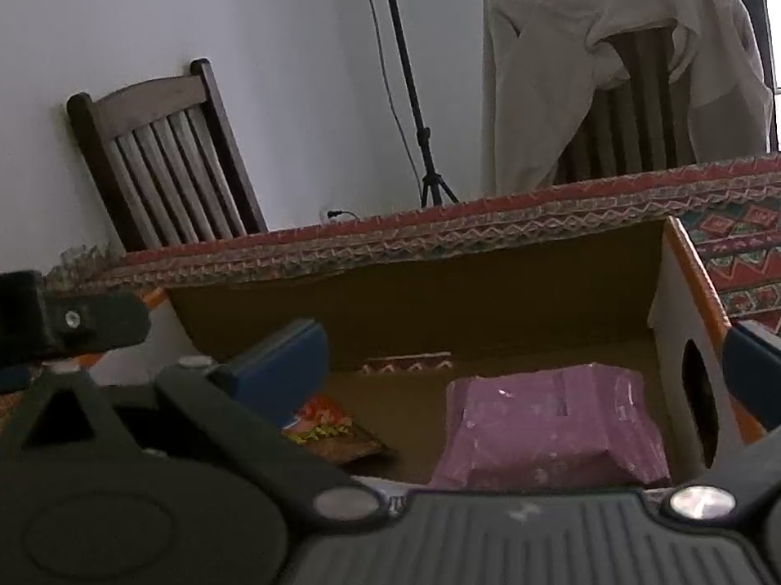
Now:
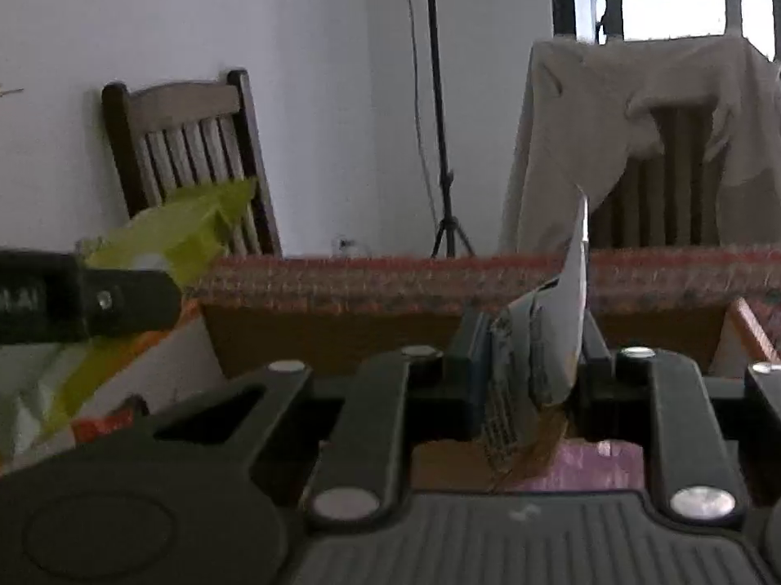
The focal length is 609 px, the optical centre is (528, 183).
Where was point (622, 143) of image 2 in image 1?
[586, 75]
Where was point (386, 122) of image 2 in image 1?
[357, 88]
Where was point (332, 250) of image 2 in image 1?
[314, 222]
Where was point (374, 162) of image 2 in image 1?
[351, 129]
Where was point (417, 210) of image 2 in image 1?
[399, 170]
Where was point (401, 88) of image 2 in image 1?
[367, 52]
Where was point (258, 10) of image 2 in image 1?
out of view
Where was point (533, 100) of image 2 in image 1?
[492, 45]
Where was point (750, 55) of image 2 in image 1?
out of view
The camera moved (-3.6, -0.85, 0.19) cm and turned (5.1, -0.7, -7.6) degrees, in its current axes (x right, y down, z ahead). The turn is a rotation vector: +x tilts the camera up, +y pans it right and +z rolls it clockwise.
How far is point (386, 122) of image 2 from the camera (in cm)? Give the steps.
Same point in image 1: (357, 88)
Lens distortion: small
With the camera's turn undone = (357, 88) rotated by (-5.1, 0.7, 7.6) degrees = (377, 122)
Parallax in x = 377 - 386 = -9 px, too small to triangulate
Estimated depth ≈ 191.9 cm
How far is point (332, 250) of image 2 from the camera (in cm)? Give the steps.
Same point in image 1: (314, 222)
Lens distortion: too large to triangulate
Estimated depth ≈ 157.8 cm
